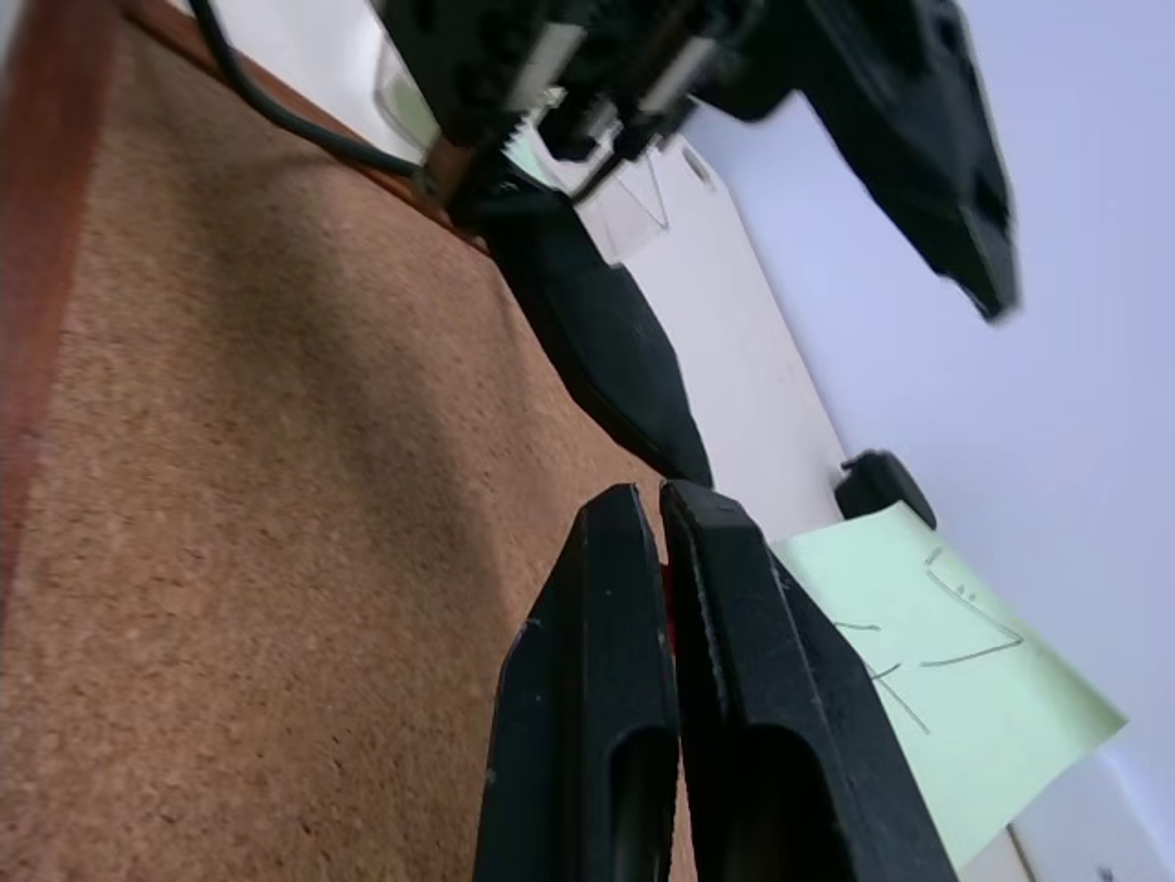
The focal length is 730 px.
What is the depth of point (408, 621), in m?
0.167
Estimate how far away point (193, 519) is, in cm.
13.7
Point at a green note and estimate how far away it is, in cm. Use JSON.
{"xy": [988, 712], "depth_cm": 16.3}
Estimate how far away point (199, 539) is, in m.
0.136
